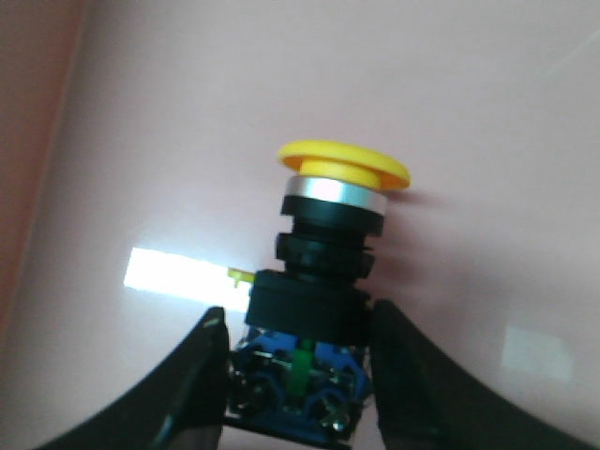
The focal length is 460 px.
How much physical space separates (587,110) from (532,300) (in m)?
0.076

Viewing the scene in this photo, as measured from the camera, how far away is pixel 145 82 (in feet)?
0.583

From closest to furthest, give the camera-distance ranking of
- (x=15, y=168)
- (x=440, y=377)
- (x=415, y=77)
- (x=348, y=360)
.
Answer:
1. (x=440, y=377)
2. (x=348, y=360)
3. (x=15, y=168)
4. (x=415, y=77)

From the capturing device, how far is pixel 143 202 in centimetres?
17.1

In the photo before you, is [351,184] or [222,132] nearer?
[351,184]

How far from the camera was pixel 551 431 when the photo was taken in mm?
64

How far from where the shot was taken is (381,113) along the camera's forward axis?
0.177 meters

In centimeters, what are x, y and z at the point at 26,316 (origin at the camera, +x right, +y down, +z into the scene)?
(-9.5, 3.6, 16.4)

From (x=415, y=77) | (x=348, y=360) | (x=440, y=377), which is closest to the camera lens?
(x=440, y=377)

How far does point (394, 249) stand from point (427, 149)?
4.0 centimetres

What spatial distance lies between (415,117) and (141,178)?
0.106 m

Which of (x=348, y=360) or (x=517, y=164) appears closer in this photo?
(x=348, y=360)

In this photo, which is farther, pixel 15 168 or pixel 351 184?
pixel 15 168

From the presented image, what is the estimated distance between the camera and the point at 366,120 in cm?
17.7

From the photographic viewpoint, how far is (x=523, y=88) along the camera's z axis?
0.179m

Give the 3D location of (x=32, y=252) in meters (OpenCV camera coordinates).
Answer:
(-0.095, 0.014, 0.168)

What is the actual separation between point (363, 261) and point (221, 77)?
105 mm

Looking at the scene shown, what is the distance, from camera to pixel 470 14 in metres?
0.183

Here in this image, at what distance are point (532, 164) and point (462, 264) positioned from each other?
0.047 metres

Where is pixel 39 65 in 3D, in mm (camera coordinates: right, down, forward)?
(-87, -50, 158)

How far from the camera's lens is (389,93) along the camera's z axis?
17.8 centimetres

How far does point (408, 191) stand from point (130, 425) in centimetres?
13.0

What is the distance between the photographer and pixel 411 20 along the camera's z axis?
182 mm
